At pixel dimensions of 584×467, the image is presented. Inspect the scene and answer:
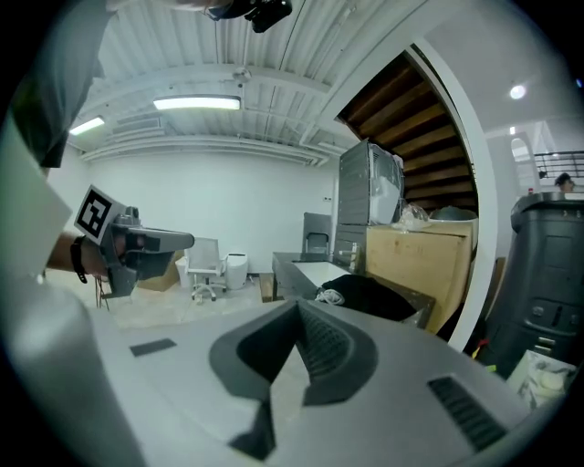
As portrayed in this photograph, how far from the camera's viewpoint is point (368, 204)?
1.127 metres

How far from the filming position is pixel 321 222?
3.010 metres

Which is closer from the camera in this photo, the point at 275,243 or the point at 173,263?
the point at 173,263

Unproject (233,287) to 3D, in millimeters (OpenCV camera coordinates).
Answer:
(-1036, 945, 2056)

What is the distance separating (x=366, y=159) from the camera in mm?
1128

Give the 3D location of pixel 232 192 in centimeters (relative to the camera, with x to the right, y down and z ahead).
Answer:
(-125.8, -74.8, 252.1)

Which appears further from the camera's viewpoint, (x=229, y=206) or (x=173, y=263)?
(x=229, y=206)

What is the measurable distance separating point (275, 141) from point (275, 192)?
1.135 meters

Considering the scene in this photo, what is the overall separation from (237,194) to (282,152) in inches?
48.47

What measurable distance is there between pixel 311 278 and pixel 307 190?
2.598 meters

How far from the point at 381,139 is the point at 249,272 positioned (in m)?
3.248

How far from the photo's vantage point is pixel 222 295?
1.827 m

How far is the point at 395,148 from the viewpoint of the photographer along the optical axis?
157.9 cm

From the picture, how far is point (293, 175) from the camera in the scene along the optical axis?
2937mm

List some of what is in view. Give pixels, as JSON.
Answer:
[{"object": "bag", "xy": [369, 297]}]

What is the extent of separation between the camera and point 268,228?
274.3cm

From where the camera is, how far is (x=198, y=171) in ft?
7.543
